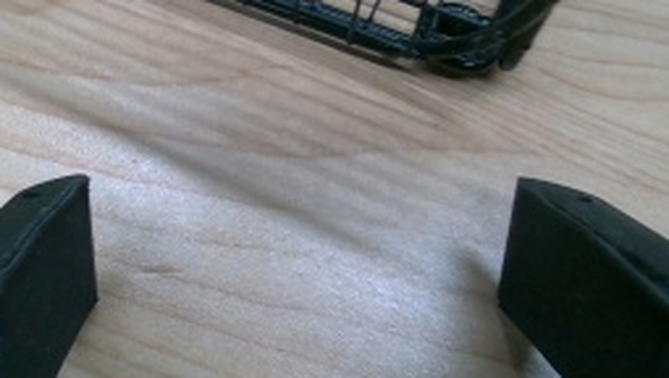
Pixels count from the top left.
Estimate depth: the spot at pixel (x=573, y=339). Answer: Its depth is about 80 millimetres.
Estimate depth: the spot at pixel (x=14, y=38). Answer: Its depth is about 124 millimetres.
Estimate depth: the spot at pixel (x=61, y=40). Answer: Its depth is about 125 millimetres.
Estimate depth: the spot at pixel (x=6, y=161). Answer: Its depth is about 109 millimetres.
